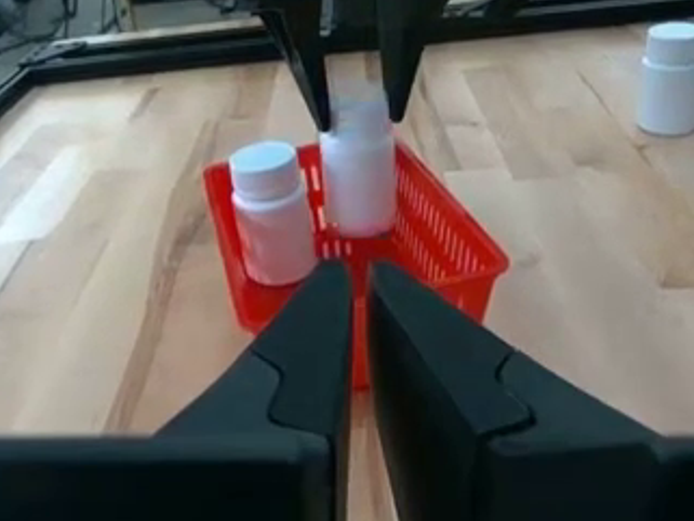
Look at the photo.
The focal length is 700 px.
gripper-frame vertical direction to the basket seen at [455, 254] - Down
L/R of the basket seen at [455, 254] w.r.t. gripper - Right
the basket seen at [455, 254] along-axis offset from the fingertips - 20.3 centimetres
